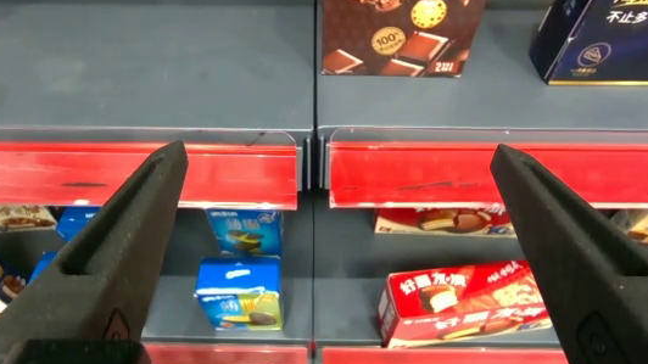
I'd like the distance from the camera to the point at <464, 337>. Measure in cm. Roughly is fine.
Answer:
The point at <464, 337> lies at roughly 57cm from the camera.
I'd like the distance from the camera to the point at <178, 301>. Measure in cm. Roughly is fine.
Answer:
The point at <178, 301> lies at roughly 60cm from the camera.
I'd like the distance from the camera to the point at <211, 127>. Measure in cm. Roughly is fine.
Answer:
The point at <211, 127> lies at roughly 23cm from the camera.
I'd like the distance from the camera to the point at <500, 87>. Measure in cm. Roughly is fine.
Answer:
The point at <500, 87> lies at roughly 26cm from the camera.
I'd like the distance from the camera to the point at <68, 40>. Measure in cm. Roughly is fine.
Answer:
The point at <68, 40> lies at roughly 28cm from the camera.
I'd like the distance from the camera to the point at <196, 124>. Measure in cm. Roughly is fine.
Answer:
The point at <196, 124> lies at roughly 24cm from the camera.
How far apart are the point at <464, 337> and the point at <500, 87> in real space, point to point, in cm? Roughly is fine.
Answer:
In the real scene, the point at <464, 337> and the point at <500, 87> are separated by 43cm, point to point.
